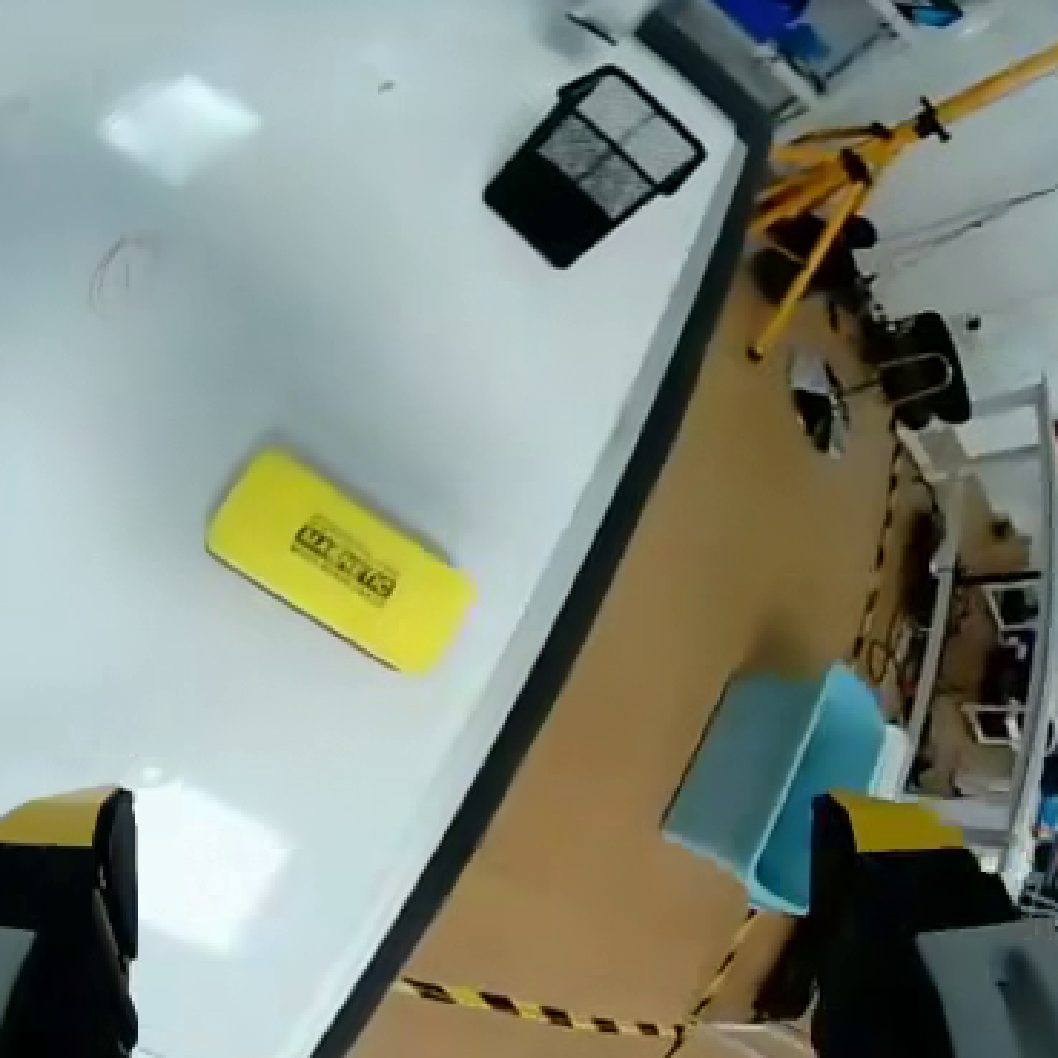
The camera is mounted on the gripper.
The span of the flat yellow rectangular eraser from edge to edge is 5.1cm.
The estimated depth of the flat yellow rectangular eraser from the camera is 23.9cm.
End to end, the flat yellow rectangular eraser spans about 11.1cm.
